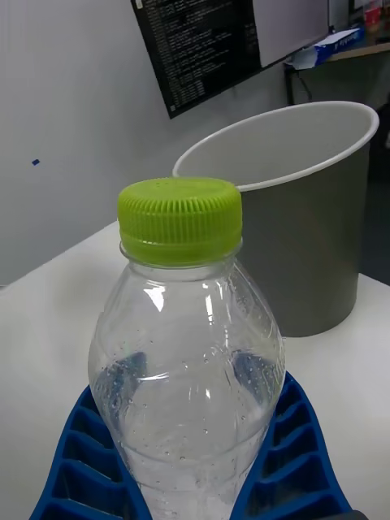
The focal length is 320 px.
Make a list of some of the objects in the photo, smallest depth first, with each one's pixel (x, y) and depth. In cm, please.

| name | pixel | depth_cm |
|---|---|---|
| gray trash bin | [300, 172] | 25.3 |
| black monitor screen | [197, 49] | 140.2 |

